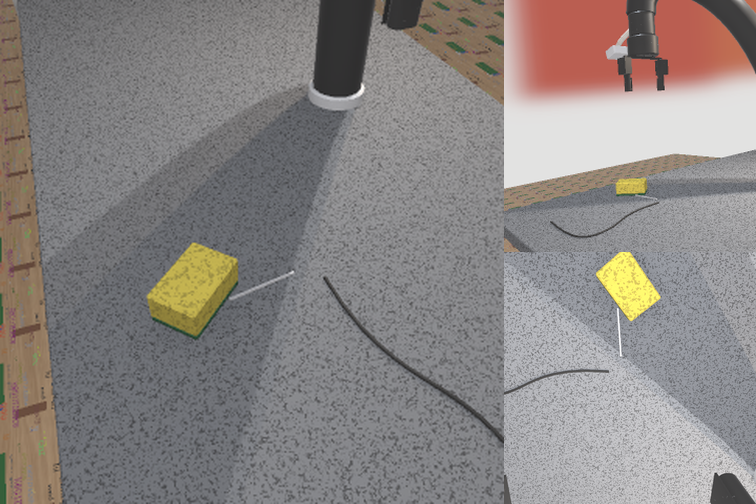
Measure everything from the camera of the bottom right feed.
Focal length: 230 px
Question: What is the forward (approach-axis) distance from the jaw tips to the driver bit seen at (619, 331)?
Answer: Approximately 0.298 m

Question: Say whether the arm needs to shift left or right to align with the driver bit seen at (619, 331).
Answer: Right

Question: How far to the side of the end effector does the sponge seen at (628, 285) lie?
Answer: 0.028 m right

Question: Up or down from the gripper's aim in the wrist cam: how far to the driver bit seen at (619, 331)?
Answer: 0.046 m up

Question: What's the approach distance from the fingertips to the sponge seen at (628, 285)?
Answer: Approximately 0.264 m

